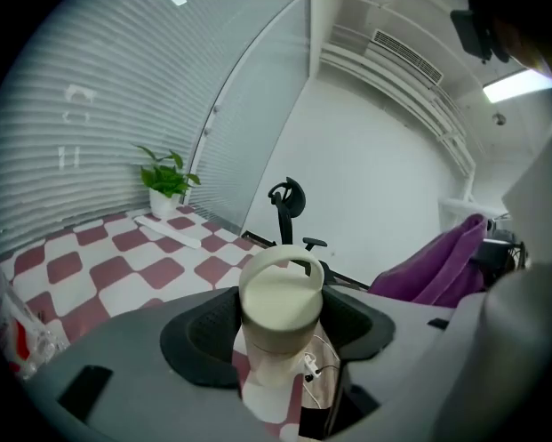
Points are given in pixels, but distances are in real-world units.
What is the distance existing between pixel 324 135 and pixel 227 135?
4.215 feet

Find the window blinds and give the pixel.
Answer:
(76, 128)

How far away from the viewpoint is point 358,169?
1488 millimetres

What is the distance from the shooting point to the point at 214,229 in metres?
0.459

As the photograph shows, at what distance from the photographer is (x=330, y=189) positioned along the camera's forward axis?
159.0cm

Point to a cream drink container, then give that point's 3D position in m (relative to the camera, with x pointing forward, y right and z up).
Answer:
(279, 305), at (0.072, 0.002, -0.050)

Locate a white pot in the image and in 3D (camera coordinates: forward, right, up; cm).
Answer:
[162, 204], at (34.4, -35.2, 4.9)

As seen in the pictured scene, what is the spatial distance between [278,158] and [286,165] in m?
0.131

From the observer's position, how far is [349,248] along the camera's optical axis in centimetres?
176.9

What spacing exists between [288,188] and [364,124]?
1.662 m

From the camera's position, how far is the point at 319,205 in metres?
1.655

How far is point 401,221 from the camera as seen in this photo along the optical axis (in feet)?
5.178

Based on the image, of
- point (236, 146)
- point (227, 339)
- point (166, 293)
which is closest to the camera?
point (227, 339)

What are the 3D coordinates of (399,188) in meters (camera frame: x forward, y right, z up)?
(1.477, 1.766, 0.474)

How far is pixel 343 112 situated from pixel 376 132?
0.529 meters

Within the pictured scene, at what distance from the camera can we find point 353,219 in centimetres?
165.7

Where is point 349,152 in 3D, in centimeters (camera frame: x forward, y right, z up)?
(144.7, 92.2, 86.4)

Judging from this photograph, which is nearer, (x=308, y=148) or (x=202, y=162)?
(x=202, y=162)

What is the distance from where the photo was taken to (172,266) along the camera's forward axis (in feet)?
0.817

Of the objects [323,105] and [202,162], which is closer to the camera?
[202,162]
